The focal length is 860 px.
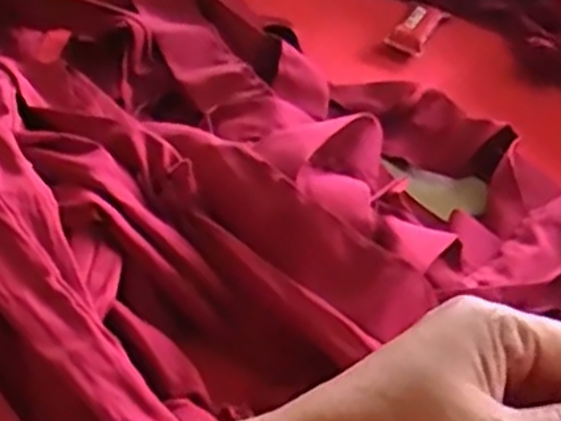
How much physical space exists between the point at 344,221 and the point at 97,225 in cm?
12.9

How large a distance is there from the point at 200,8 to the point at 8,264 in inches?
11.26

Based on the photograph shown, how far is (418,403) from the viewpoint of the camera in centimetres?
27.6

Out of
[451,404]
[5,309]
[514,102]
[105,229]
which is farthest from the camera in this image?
[514,102]

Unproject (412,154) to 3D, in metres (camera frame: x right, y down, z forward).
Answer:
(0.088, -0.038, 0.573)

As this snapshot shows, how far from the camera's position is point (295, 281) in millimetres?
441

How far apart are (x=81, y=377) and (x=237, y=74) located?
262 mm

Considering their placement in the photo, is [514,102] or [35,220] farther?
[514,102]

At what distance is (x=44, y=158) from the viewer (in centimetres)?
44.8

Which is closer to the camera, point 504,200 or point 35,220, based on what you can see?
point 35,220

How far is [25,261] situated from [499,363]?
0.704ft

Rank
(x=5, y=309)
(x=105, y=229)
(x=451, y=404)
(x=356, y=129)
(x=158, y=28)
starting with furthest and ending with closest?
1. (x=158, y=28)
2. (x=356, y=129)
3. (x=105, y=229)
4. (x=5, y=309)
5. (x=451, y=404)

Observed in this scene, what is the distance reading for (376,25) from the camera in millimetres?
681

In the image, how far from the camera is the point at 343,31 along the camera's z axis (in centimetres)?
67.2

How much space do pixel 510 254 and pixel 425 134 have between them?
11.3cm

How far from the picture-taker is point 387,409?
277 mm

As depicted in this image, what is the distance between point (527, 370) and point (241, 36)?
0.36 meters

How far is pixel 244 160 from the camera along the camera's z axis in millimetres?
476

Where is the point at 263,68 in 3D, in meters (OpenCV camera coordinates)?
(-0.011, -0.097, 0.585)

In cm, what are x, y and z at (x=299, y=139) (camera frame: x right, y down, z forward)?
(1.1, -4.0, 48.1)

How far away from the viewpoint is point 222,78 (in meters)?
0.55

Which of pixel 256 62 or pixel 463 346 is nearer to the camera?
pixel 463 346

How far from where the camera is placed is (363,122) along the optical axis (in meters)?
0.52
